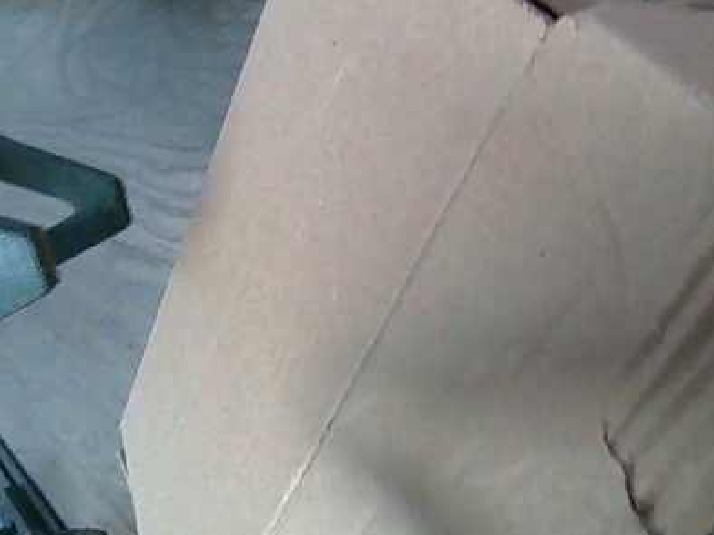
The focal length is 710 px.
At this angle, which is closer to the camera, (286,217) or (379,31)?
(379,31)

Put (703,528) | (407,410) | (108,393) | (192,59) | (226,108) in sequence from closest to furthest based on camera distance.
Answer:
1. (703,528)
2. (407,410)
3. (226,108)
4. (192,59)
5. (108,393)

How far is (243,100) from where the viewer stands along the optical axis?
163mm

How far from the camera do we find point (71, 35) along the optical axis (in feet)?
1.47

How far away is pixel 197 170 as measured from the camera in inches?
12.04

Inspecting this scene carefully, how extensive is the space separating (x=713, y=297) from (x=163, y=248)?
295mm

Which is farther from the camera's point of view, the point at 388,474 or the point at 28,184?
the point at 28,184

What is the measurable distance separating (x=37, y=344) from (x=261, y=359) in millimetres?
406

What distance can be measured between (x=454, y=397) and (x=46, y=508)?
1.519ft

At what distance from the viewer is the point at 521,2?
0.09 m

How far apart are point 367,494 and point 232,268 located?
67 millimetres

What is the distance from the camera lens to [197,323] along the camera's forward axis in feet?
0.58

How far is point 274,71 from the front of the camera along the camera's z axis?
15.0 centimetres

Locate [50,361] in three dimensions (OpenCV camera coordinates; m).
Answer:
(-0.197, 0.061, 0.476)

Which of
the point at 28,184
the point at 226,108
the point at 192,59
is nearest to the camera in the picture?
the point at 28,184

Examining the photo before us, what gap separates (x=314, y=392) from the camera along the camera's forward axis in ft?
0.42

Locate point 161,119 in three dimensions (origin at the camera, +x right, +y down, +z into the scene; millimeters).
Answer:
(-88, -67, 338)

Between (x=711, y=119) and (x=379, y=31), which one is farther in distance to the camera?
(x=379, y=31)

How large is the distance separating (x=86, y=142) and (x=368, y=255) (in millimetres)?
350

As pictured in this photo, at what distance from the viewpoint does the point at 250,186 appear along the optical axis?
0.512 ft

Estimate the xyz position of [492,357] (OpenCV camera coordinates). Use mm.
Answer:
(18, 12, 92)

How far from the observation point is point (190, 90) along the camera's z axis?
1.030ft

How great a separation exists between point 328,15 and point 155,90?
23.2 centimetres
